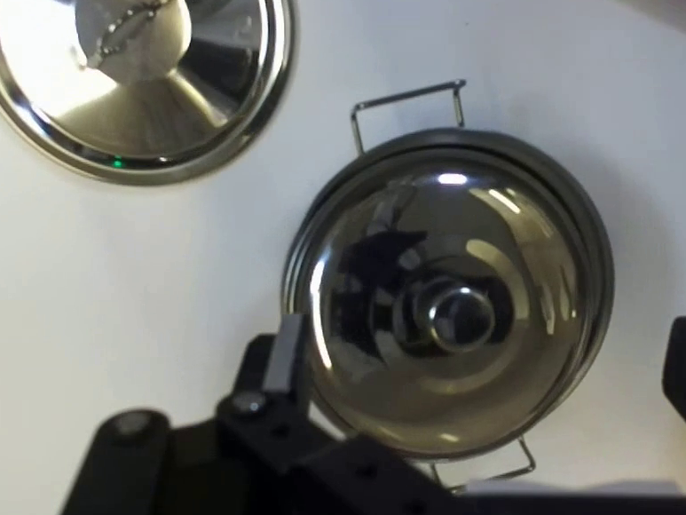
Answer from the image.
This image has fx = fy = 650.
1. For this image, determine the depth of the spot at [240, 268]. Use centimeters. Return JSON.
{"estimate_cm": 23.0}
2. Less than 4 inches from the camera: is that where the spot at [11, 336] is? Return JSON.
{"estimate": false}
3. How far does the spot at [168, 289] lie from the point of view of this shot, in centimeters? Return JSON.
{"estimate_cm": 23.2}
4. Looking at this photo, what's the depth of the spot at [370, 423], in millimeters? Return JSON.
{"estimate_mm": 193}
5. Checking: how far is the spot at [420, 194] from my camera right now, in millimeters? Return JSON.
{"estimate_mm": 185}
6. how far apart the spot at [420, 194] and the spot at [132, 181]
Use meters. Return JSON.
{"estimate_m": 0.099}
